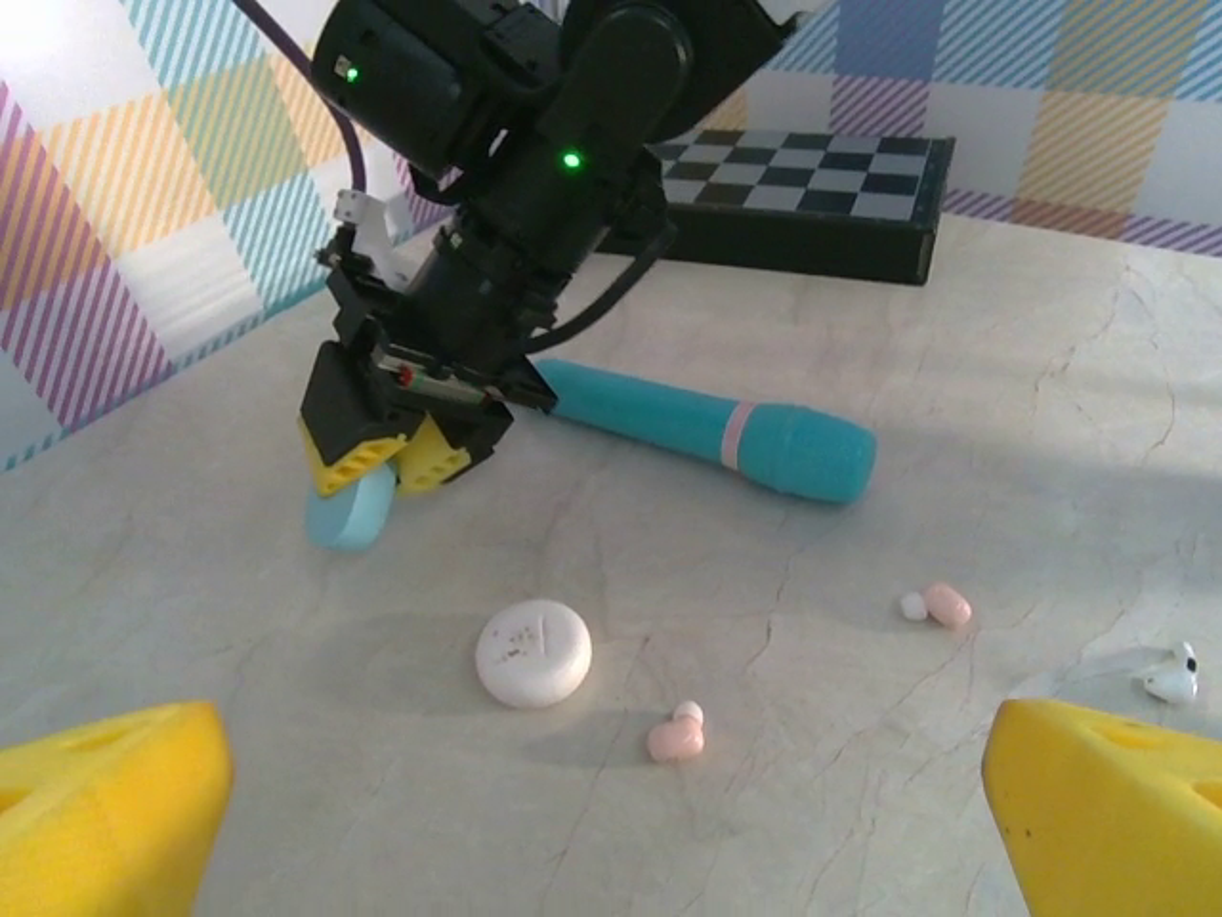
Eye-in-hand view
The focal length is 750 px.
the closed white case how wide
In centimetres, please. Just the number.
4.9
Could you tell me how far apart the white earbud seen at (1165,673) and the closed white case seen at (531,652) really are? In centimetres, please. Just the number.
25.0
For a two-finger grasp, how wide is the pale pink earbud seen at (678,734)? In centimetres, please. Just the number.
2.1
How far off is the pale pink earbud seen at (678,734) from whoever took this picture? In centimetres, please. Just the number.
29.0
